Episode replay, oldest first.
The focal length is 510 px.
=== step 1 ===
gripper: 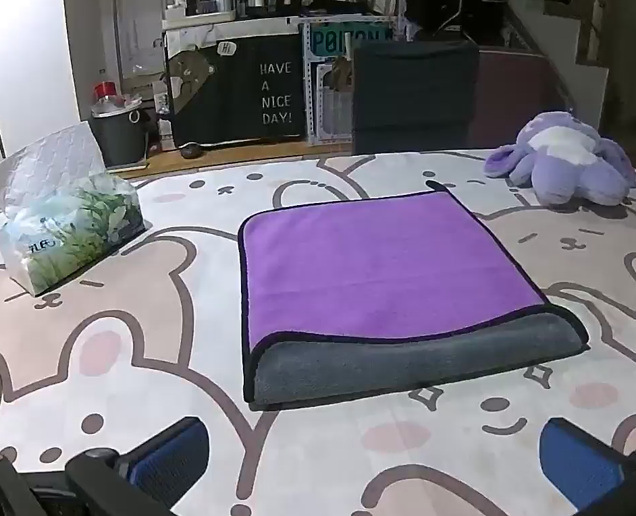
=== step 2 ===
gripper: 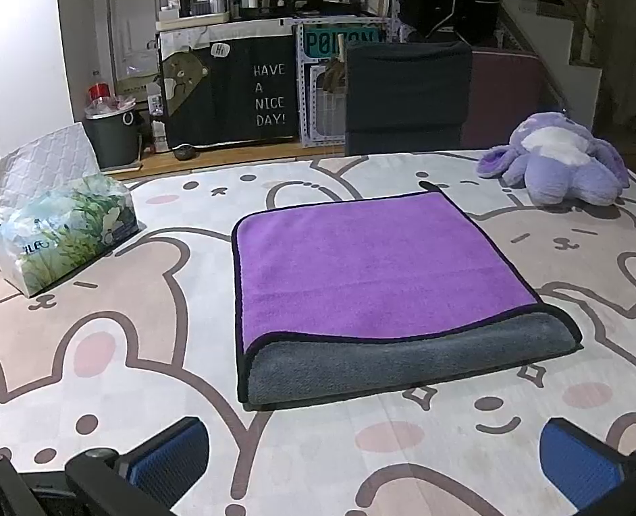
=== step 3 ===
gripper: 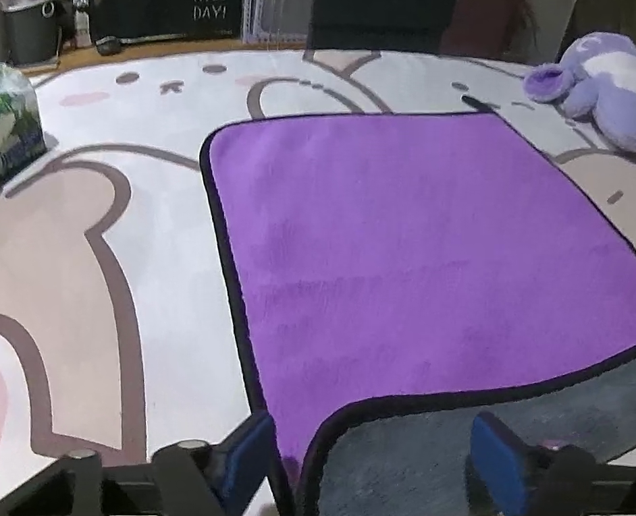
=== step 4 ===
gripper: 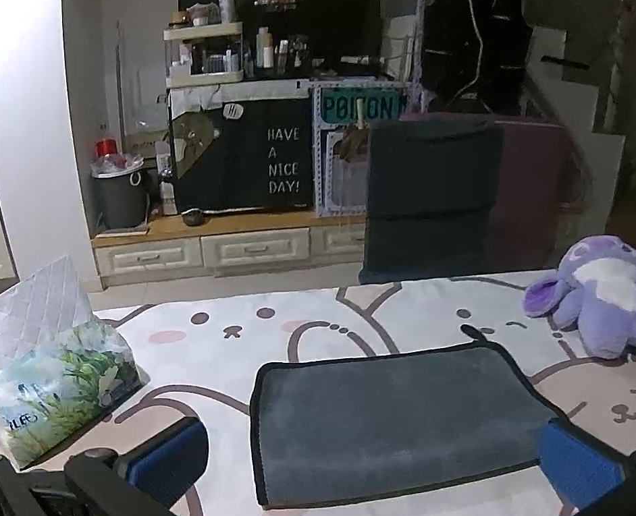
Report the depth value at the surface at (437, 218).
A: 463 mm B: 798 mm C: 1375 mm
C
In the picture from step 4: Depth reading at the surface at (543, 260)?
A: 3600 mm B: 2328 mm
B
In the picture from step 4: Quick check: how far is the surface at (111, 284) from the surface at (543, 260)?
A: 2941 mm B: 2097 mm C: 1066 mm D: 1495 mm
B
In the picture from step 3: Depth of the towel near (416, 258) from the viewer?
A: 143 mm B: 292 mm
B
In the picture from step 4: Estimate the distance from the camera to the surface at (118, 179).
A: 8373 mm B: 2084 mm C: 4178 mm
B
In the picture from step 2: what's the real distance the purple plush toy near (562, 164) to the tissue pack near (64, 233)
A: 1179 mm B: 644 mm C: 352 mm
B
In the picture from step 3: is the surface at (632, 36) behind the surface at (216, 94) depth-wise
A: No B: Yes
B
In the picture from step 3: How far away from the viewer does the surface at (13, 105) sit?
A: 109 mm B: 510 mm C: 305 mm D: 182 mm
C
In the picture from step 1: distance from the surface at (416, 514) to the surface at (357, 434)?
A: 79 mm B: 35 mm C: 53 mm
A
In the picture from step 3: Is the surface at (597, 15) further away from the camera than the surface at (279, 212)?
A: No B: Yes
B
